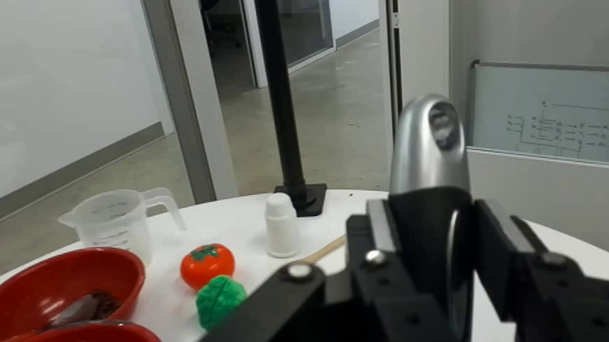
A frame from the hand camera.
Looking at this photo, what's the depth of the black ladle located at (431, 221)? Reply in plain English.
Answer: The black ladle located at (431, 221) has a depth from the camera of 154 millimetres.
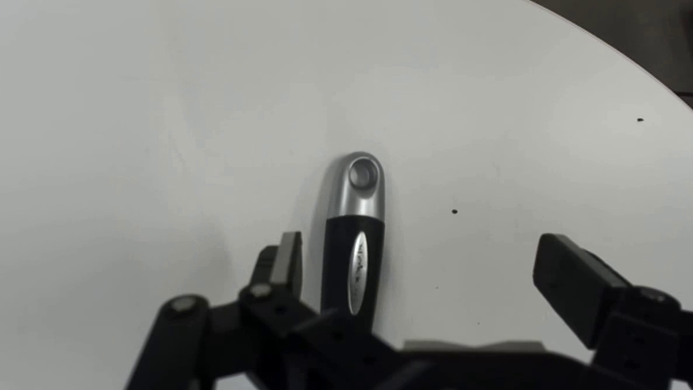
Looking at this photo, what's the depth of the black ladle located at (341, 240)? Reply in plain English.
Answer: The black ladle located at (341, 240) has a depth from the camera of 202 millimetres.
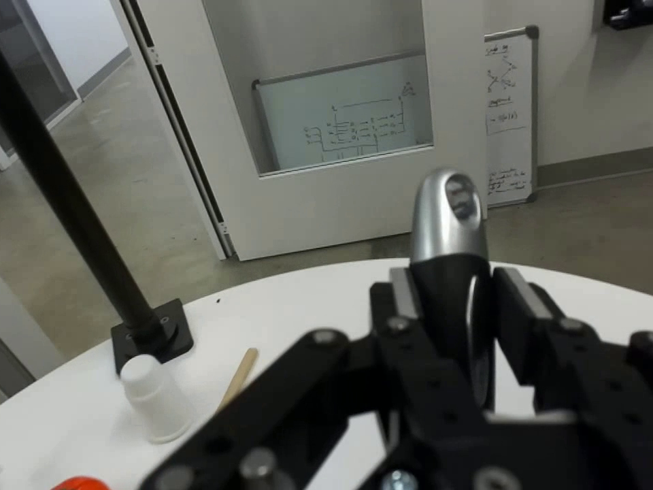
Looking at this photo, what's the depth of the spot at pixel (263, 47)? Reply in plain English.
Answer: The spot at pixel (263, 47) has a depth from the camera of 1559 millimetres.
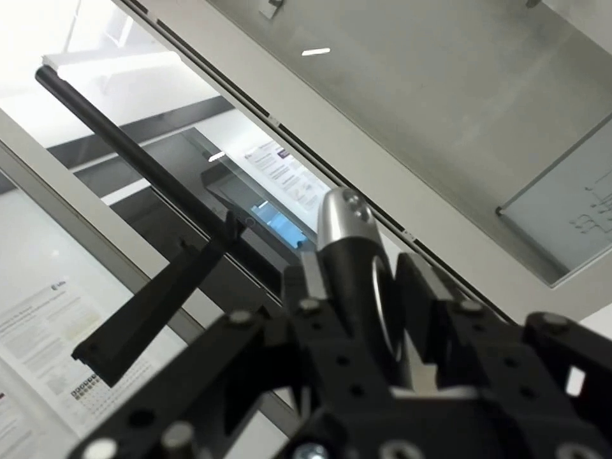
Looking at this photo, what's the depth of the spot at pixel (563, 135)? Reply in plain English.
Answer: The spot at pixel (563, 135) has a depth from the camera of 1549 millimetres.
